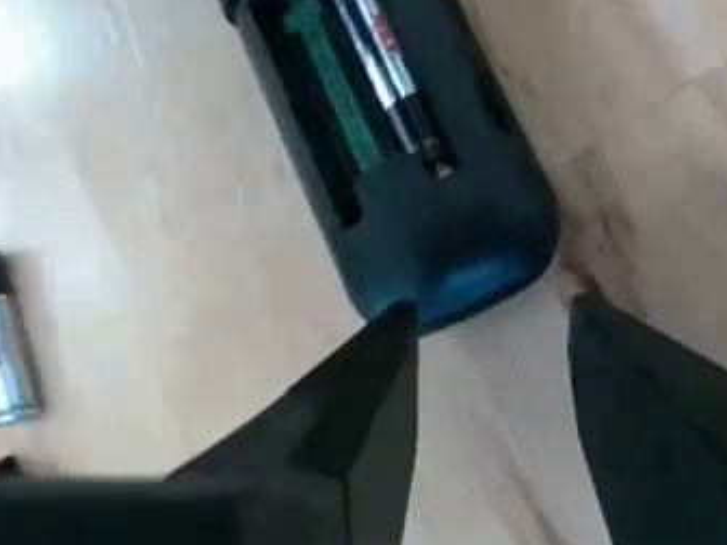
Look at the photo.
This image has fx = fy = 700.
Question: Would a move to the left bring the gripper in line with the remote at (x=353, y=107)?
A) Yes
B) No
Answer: A)

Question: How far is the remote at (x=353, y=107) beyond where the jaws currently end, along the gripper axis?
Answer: 2.0 cm

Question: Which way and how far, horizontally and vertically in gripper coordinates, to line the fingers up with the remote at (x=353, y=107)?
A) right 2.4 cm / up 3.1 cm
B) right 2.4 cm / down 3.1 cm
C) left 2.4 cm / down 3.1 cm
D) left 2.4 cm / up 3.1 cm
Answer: D)

